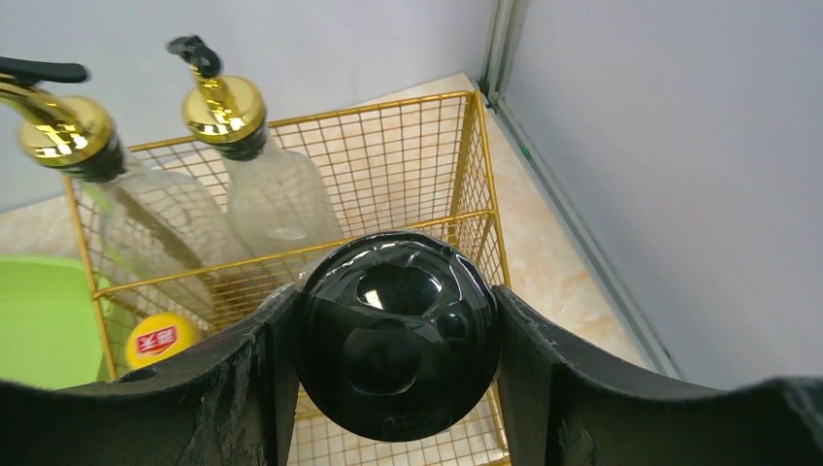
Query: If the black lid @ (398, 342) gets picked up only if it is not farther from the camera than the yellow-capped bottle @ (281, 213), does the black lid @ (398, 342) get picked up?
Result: yes
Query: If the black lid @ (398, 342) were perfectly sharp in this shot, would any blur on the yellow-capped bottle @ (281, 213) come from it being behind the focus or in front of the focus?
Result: behind the focus
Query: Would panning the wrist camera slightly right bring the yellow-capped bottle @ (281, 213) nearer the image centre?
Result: no
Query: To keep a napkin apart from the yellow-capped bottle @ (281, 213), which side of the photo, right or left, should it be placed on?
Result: right
